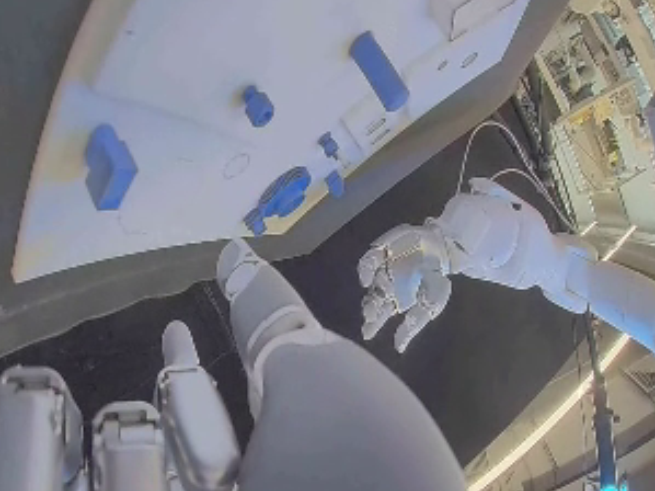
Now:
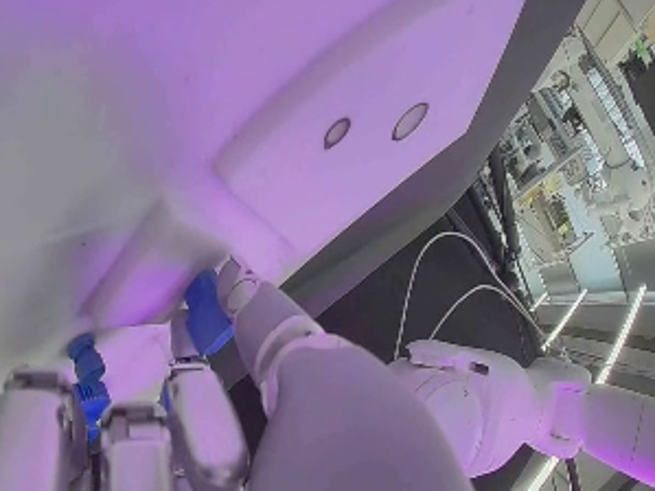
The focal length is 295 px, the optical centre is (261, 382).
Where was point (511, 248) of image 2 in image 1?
[546, 151]
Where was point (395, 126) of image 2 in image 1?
[462, 63]
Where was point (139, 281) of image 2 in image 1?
[367, 109]
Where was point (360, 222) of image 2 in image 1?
[435, 109]
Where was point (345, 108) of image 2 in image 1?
[446, 58]
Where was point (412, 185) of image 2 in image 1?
[466, 90]
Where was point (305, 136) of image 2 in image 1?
[432, 67]
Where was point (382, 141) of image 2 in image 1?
[455, 69]
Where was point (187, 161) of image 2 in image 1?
[398, 68]
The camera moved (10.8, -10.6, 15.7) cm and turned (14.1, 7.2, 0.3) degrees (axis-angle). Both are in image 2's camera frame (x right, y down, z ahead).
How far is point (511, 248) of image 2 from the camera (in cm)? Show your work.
Same point in image 1: (546, 151)
Lens distortion: too large to triangulate
Estimated depth ~ 46.0 cm
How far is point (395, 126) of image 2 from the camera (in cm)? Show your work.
Same point in image 1: (462, 63)
Lens distortion: too large to triangulate
Estimated depth ~ 10.7 cm
